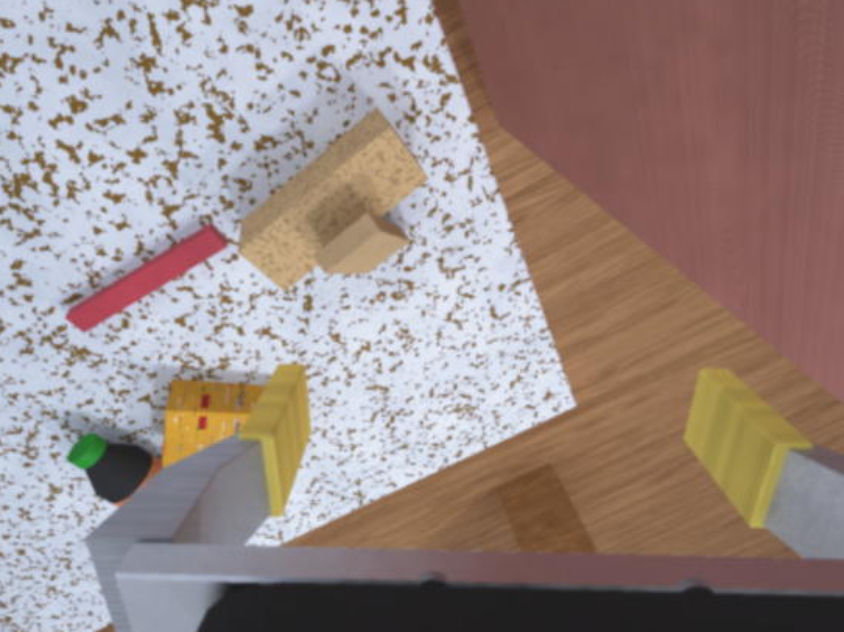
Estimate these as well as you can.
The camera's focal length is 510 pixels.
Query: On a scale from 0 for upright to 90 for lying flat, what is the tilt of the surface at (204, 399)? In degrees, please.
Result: 0 degrees
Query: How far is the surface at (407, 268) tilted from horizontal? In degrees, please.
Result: 0 degrees
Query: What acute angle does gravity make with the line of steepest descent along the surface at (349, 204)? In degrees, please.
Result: 90 degrees
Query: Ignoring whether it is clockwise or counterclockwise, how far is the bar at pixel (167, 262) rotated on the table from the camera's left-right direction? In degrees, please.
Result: 26 degrees
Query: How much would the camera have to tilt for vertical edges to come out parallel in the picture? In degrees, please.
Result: 51 degrees
